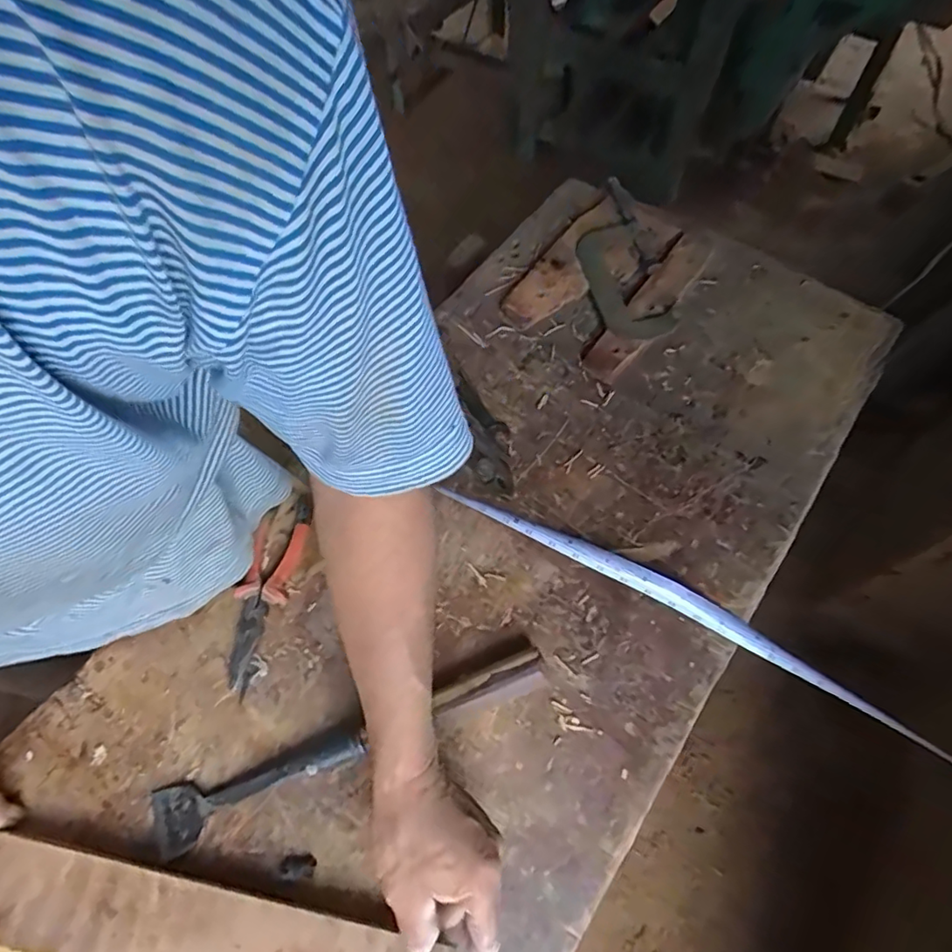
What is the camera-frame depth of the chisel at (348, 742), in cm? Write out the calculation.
Edges: (152, 832), (534, 651)
Actual size across the view ≈ 35.7 cm
Size in pixels = √((534 - 152)² + (832 - 651)²) = 423 px
Focal length ≈ 560 px
Distance = focal length · actual size / size in pixels = 560 · 35.7 / 423 = 47.3 cm
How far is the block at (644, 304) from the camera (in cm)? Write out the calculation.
Edges: (708, 238), (594, 378)
Actual size across the view ≈ 22.3 cm
Size in pixels = √((708 - 594)² + (378 - 238)²) = 181 px
Distance = focal length · actual size / size in pixels = 560 · 22.3 / 181 = 69.0 cm
